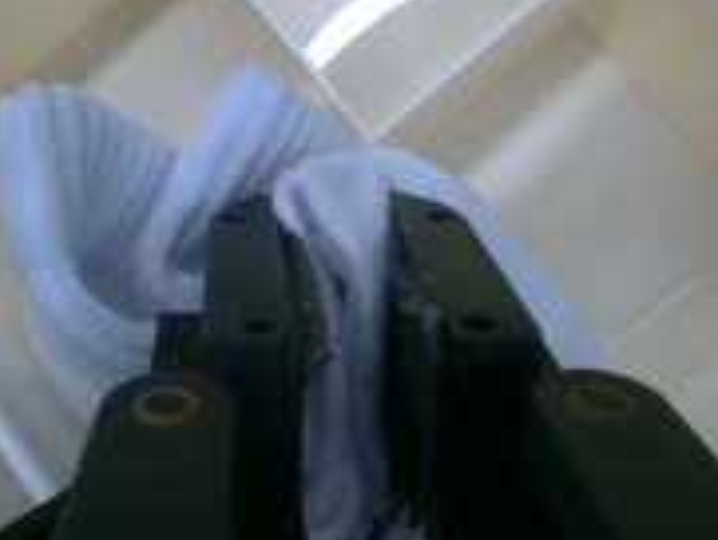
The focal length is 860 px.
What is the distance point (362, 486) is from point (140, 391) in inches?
1.16

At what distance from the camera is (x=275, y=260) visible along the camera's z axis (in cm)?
8.6

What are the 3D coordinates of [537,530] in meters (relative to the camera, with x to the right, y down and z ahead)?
(0.015, 0.022, 0.076)

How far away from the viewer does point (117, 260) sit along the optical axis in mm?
96

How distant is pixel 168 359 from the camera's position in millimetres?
79

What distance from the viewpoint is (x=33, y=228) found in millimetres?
88

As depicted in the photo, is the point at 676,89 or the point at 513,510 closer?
the point at 513,510

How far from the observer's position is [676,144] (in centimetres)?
17.5

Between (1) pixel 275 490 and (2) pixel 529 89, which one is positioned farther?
(2) pixel 529 89

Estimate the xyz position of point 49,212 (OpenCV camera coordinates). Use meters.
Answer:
(-0.033, -0.006, 0.088)

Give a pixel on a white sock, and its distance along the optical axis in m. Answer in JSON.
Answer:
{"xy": [136, 248], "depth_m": 0.097}

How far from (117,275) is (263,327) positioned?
0.092 ft

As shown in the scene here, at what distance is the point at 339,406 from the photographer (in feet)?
0.290

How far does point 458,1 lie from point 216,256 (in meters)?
0.107

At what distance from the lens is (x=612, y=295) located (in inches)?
6.82

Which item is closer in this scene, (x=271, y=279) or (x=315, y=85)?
(x=271, y=279)

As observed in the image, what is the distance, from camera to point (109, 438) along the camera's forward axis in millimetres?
64

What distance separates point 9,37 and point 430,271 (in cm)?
10.7
